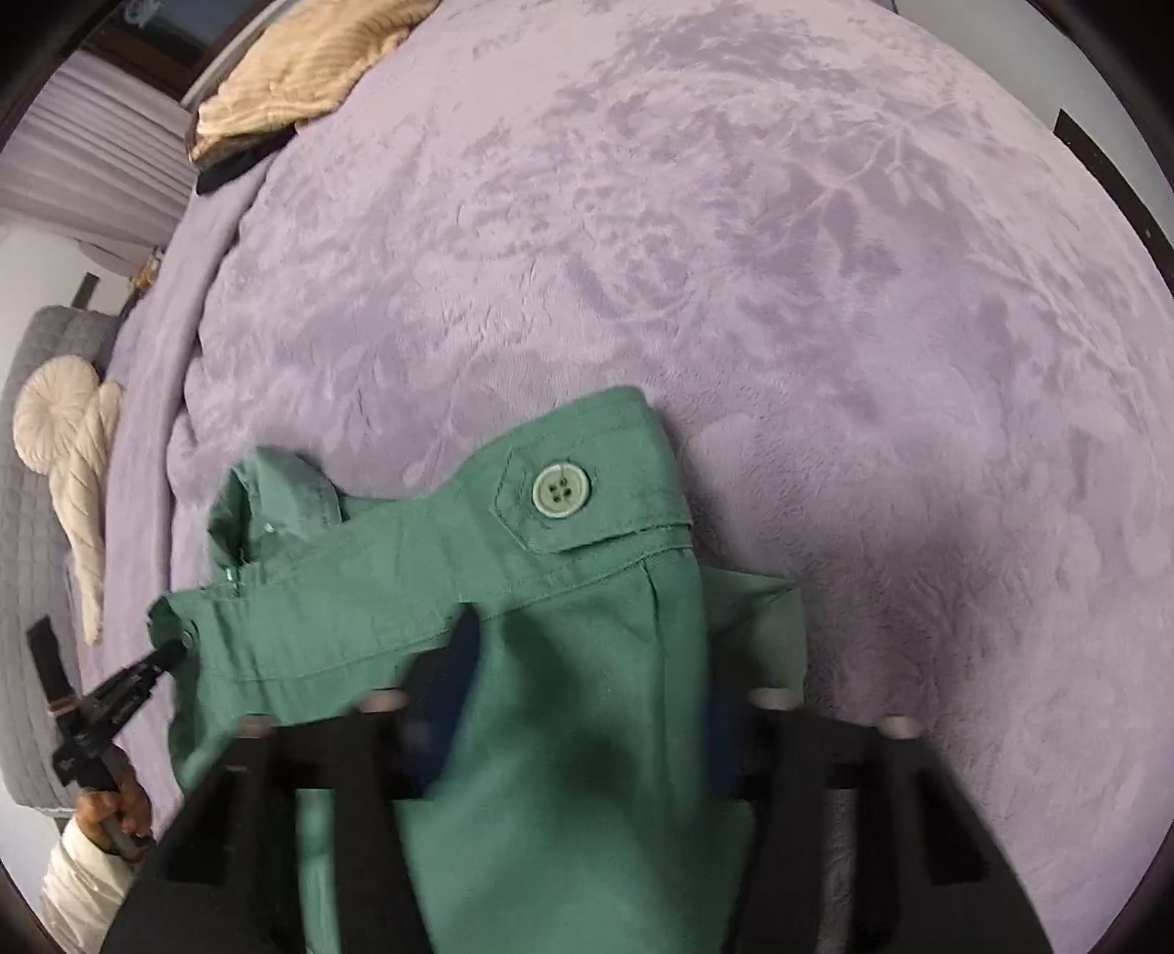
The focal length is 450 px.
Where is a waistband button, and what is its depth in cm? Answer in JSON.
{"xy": [560, 489], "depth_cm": 12.6}
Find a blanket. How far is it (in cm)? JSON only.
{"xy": [807, 293], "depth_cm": 13.6}
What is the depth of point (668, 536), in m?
0.11
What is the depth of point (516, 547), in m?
0.13
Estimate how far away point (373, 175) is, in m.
0.28
